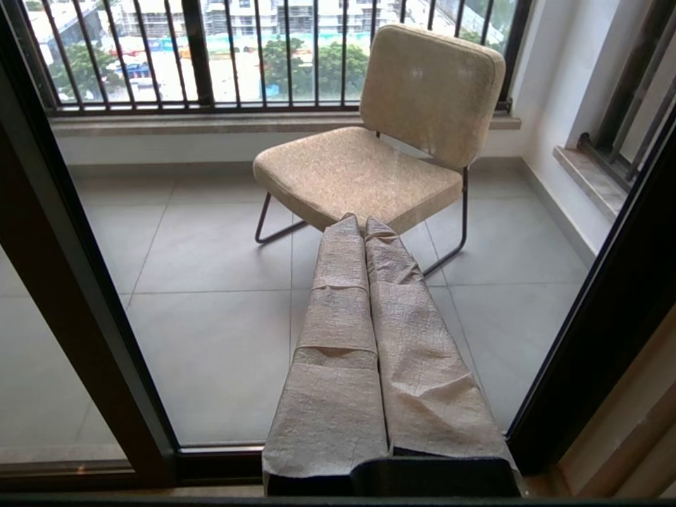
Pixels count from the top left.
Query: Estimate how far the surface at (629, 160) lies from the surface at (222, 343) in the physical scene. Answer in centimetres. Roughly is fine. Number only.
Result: 160
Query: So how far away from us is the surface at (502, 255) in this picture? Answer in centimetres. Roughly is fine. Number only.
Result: 183
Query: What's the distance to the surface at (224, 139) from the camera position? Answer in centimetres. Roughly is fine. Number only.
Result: 219
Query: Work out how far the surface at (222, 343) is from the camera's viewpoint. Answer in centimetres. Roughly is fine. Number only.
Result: 151
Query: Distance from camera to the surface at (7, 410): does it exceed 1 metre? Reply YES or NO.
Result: YES
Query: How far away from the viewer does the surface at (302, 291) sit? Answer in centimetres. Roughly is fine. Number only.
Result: 170
